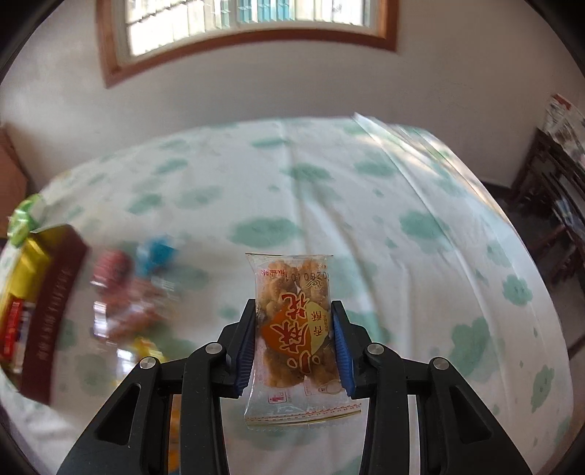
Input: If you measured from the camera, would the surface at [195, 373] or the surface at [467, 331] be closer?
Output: The surface at [195, 373] is closer to the camera.
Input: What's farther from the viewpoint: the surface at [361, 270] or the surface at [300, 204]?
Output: The surface at [300, 204], by depth.
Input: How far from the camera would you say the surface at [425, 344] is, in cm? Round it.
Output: The surface at [425, 344] sits about 15 cm away.
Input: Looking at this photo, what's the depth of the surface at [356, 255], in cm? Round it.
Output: About 21 cm from the camera.
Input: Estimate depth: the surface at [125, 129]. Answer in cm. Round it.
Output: Somewhere near 92 cm.
